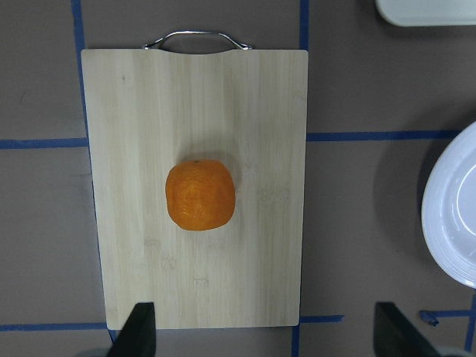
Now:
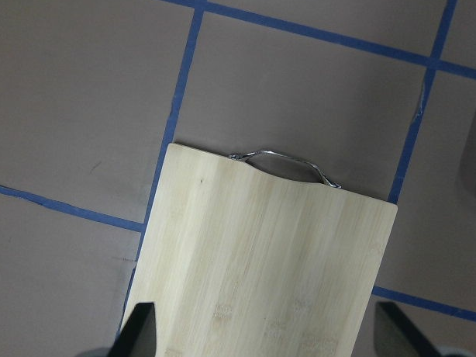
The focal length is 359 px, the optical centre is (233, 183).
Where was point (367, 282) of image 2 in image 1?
[299, 130]
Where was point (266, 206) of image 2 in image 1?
[190, 85]
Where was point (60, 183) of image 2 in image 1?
out of view
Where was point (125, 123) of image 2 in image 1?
[35, 45]
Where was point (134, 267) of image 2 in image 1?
[91, 179]
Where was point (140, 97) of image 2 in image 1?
[40, 15]
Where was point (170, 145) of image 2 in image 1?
[82, 52]
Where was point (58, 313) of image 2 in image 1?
[39, 241]
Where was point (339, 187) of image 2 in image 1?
[251, 48]
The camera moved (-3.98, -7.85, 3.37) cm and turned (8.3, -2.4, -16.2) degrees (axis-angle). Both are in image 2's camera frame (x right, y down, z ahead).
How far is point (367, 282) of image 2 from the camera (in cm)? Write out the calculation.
Same point in image 1: (299, 130)
Lens distortion: small
With the camera's turn undone = (299, 130) rotated by (-8.3, 2.4, 16.2) degrees = (319, 204)
Parallax in y = 204 - 282 = -78 px
Pixels from centre = 204 - 183 = 21 px
Depth = (focal length · move down - pixels from centre · move ahead) / parallax = (359 · (-7.85) - 21 · 3.37) / (-78) = (-2818.15 - 70.77) / (-78) = -2888.92 / (-78) = 37.0 cm
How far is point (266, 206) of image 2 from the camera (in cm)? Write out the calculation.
Same point in image 1: (190, 85)
Lens distortion: small
With the camera's turn undone = (190, 85) rotated by (-8.3, 2.4, 16.2) degrees = (227, 133)
Parallax in y = 133 - 206 = -73 px
Pixels from centre = 133 - 183 = -50 px
Depth = (focal length · move down - pixels from centre · move ahead) / parallax = (359 · (-7.85) - (-50) · 3.37) / (-73) = (-2818.15 - (-168.5)) / (-73) = -2649.65 / (-73) = 36.3 cm
